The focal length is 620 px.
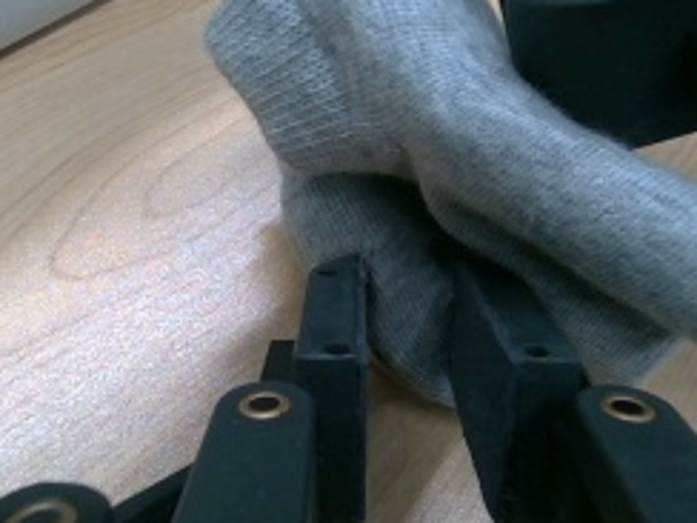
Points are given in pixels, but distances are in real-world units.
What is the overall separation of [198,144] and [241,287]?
38 millimetres

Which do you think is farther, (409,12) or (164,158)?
(164,158)

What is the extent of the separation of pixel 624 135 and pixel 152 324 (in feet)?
0.271

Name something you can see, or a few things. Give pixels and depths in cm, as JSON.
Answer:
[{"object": "sock", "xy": [487, 175], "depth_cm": 7.0}]

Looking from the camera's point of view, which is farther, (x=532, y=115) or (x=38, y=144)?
(x=38, y=144)

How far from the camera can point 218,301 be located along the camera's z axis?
0.117 m

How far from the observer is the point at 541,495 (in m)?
0.071

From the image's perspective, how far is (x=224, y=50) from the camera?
87 millimetres

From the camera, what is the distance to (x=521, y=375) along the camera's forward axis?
0.067 metres

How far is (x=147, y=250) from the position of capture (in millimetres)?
120

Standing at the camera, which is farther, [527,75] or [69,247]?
[69,247]

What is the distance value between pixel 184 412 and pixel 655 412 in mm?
73

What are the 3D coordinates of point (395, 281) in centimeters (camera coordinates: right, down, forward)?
(0.7, 0.3, 9.3)

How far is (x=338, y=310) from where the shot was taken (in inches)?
3.12

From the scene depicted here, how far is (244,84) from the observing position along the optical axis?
86mm

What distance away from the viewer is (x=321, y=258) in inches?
3.92

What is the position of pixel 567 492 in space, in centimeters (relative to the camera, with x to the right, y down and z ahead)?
(2.4, 2.5, 6.6)

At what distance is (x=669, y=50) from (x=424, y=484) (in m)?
0.075
